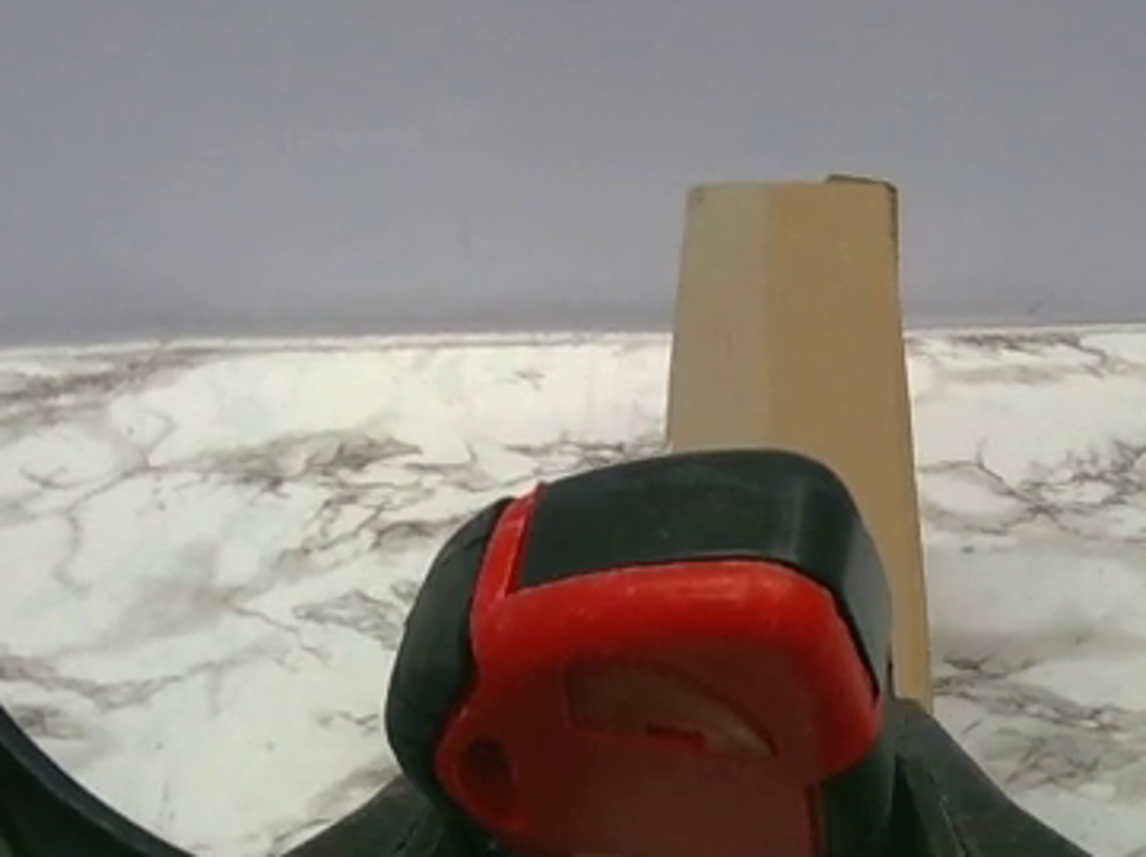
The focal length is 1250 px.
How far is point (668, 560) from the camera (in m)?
0.086
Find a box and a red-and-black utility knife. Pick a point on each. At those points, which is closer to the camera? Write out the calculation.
Box: pixel (788, 331), depth: about 33.3 cm
Red-and-black utility knife: pixel (639, 680), depth: about 8.7 cm
Compare the depths: 8.7 < 33.3
Closer: red-and-black utility knife
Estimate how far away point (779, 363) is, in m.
0.325
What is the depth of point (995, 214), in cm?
59.1
